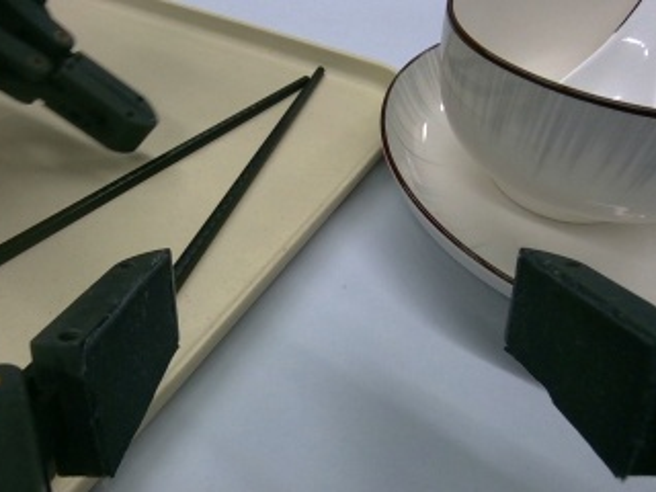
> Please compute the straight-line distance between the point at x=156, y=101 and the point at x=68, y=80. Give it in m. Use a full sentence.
A string stretched from the point at x=156, y=101 to the point at x=68, y=80 would measure 0.064 meters.
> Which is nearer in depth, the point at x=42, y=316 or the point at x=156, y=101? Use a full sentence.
Of the point at x=42, y=316 and the point at x=156, y=101, nearest the camera position is the point at x=42, y=316.
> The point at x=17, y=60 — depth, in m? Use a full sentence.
From the lens, the point at x=17, y=60 is about 0.158 meters away.
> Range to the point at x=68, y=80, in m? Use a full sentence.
The camera sees the point at x=68, y=80 at a depth of 0.170 meters.
